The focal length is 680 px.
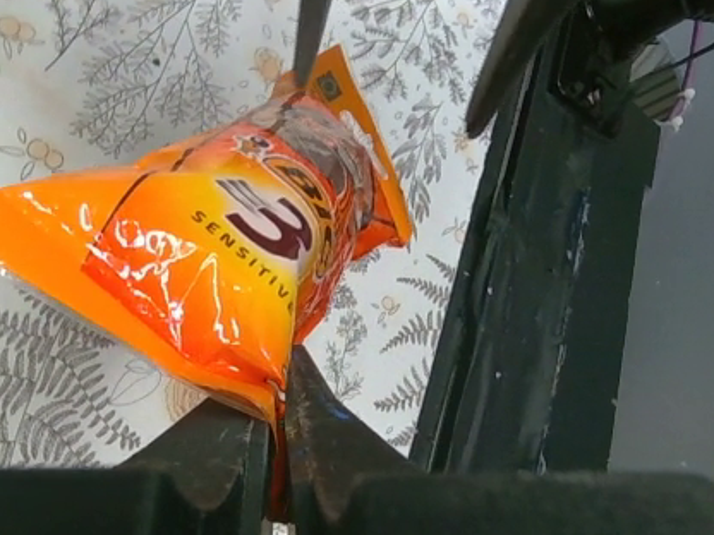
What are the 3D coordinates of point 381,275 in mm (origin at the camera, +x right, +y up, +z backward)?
(13, -4, -376)

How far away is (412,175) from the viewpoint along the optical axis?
40.7 centimetres

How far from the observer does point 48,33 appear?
0.995ft

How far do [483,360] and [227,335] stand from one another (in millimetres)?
313

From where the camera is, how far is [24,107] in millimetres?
288

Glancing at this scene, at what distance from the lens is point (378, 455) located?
85 millimetres

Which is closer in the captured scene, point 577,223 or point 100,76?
point 100,76

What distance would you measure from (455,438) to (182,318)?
295 mm

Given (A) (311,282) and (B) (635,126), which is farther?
(B) (635,126)

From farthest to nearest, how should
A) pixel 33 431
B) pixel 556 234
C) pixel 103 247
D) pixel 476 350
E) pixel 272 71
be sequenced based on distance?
pixel 556 234
pixel 476 350
pixel 272 71
pixel 33 431
pixel 103 247

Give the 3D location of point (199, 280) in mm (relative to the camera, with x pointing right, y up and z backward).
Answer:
(-26, -2, -110)

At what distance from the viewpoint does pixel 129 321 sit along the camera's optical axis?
0.106m

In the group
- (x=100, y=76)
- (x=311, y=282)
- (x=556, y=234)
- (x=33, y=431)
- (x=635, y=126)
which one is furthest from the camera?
(x=635, y=126)

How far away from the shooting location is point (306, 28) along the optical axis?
0.650 ft

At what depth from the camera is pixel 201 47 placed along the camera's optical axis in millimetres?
348

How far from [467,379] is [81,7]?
285mm

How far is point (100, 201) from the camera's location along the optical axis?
0.110 m

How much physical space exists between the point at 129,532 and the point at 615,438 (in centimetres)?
46.1

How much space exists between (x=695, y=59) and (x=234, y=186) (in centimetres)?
62.5

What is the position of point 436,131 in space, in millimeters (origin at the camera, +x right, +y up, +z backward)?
(49, 85, -428)

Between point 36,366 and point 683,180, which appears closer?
point 36,366

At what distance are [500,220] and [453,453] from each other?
152 millimetres

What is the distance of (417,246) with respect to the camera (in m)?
0.395
